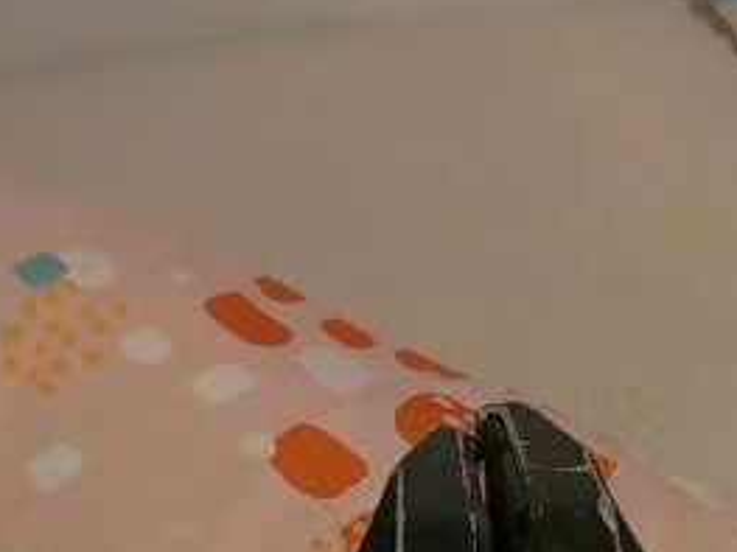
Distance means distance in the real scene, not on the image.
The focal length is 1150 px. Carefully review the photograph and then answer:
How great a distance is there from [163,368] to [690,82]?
593 mm

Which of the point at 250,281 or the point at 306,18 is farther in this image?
the point at 306,18

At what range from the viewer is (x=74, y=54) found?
0.912 meters

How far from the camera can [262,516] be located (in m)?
0.358

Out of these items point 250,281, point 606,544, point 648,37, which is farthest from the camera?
point 648,37

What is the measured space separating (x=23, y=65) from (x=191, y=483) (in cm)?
62.7

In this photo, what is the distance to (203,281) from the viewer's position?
44.5 centimetres

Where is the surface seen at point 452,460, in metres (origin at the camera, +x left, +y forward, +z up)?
(-0.007, 0.095, -0.016)

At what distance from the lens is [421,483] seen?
9.1 centimetres

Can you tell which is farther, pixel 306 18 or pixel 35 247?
pixel 306 18

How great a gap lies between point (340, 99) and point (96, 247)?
42.1 centimetres

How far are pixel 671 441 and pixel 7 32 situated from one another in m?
0.597

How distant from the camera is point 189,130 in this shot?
0.835 metres

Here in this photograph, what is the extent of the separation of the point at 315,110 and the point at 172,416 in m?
0.489

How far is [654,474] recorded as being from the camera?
39.9 cm

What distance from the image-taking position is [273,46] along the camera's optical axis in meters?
0.917

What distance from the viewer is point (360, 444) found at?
1.256 ft

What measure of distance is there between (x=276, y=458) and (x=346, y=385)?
0.043 metres

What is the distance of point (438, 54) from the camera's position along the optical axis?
0.897 m

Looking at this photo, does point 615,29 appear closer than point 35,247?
No

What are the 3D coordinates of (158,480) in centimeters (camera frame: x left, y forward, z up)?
(6.8, 36.7, -6.6)

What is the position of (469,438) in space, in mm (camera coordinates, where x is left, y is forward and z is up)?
(-9, 102, -15)

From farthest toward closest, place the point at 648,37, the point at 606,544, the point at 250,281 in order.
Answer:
the point at 648,37 → the point at 250,281 → the point at 606,544
